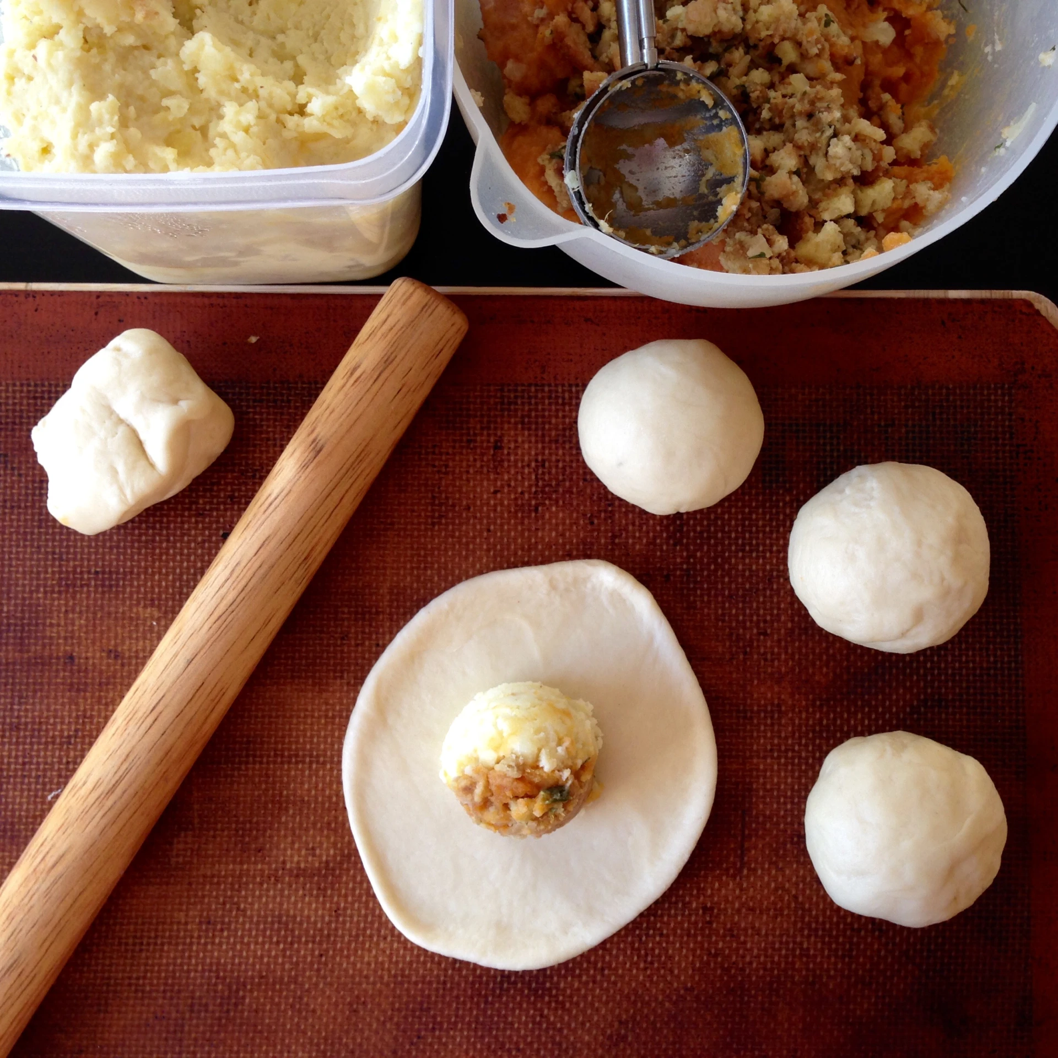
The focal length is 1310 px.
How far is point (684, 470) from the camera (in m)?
0.39
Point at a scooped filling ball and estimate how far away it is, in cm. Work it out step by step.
Position in the image: (522, 759)
Opposite edges: (452, 791), (598, 725)
Size in the image = sqrt((598 - 452)**2 + (791 - 725)**2) = 160 px
Actual size ~ 4.7 cm
Depth = focal length * actual size / size in the image = 1310 * 4.7 / 160 = 38.5 cm
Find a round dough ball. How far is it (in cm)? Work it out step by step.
Position in the image: (903, 829)
Opposite edges: (813, 788), (997, 869)
Size in the image = sqrt((997 - 813)**2 + (869 - 788)**2) = 201 px
Actual size ~ 6.0 cm
Depth = focal length * actual size / size in the image = 1310 * 6.0 / 201 = 39.1 cm
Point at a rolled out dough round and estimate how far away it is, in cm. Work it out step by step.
Position in the image: (573, 859)
Opposite edges: (456, 957), (608, 564)
Size in the image = sqrt((608 - 456)**2 + (957 - 564)**2) = 421 px
Actual size ~ 13.2 cm
Depth = focal length * actual size / size in the image = 1310 * 13.2 / 421 = 41.1 cm
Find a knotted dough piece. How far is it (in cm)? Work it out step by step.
Position in the image: (127, 432)
Opposite edges: (53, 514), (190, 366)
Size in the image = sqrt((190 - 53)**2 + (514 - 366)**2) = 202 px
Actual size ~ 6.0 cm
Depth = focal length * actual size / size in the image = 1310 * 6.0 / 202 = 38.9 cm
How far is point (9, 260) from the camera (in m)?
0.42
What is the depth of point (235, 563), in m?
0.40
